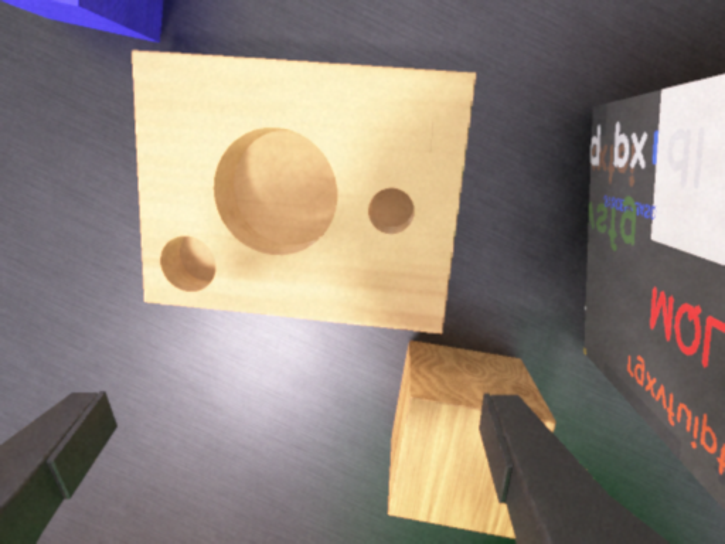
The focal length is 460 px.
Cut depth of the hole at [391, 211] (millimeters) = 16
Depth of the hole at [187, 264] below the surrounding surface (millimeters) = 15
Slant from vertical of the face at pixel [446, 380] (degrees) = 0
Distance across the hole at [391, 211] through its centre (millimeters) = 15
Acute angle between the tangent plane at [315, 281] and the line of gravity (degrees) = 90
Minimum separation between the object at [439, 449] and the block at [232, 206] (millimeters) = 12
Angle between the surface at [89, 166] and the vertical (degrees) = 90
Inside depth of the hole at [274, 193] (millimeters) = 19
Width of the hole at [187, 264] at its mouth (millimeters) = 21
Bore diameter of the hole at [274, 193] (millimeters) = 43
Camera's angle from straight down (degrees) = 16
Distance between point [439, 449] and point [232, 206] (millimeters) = 112
